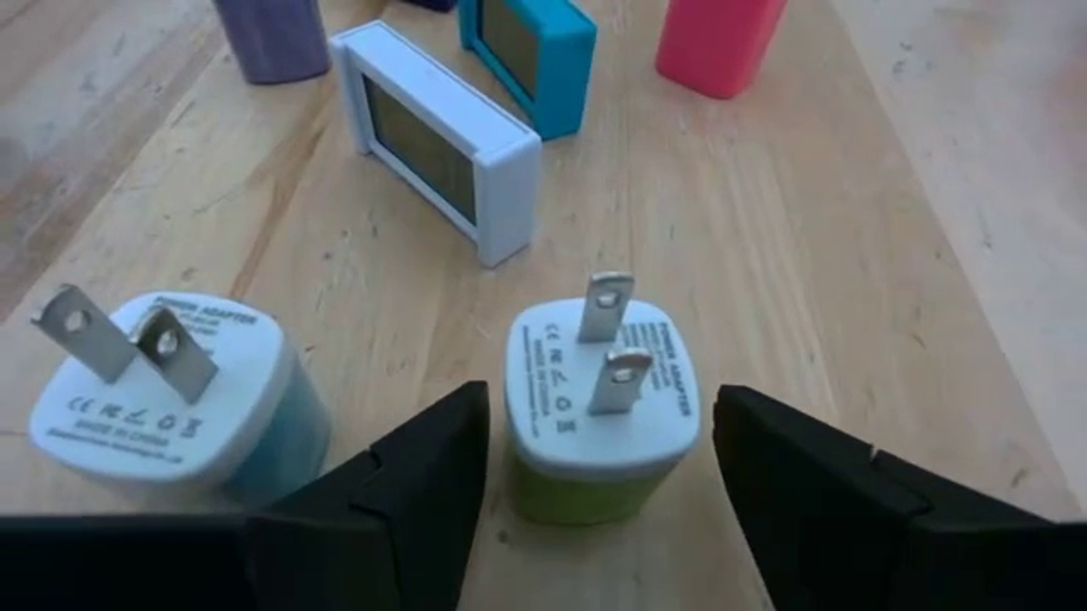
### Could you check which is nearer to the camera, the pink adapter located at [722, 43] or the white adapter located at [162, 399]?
the white adapter

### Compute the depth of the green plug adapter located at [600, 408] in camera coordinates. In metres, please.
approximately 0.083 metres

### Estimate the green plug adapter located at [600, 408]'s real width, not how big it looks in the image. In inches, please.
approximately 1.2 inches

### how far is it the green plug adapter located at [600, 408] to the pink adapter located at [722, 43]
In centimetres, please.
approximately 14.7 centimetres

